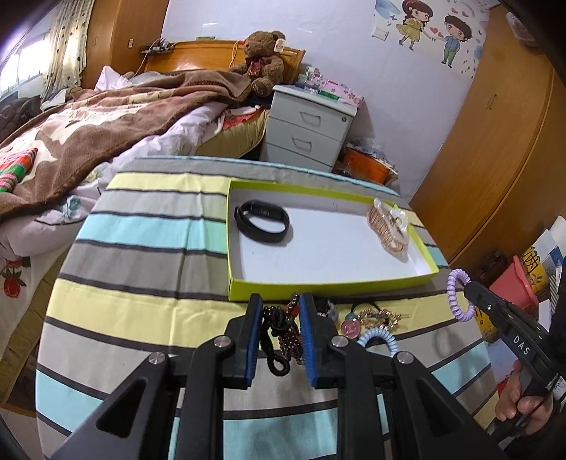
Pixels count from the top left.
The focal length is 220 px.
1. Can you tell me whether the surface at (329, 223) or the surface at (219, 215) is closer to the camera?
the surface at (219, 215)
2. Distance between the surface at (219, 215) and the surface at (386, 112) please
136.8 cm
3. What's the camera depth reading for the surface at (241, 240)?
24.0 cm
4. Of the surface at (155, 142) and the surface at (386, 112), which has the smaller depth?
the surface at (155, 142)
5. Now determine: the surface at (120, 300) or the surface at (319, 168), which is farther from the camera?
the surface at (319, 168)
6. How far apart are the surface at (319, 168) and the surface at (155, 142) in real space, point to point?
79.5 cm
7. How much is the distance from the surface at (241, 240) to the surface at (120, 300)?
14.5 cm
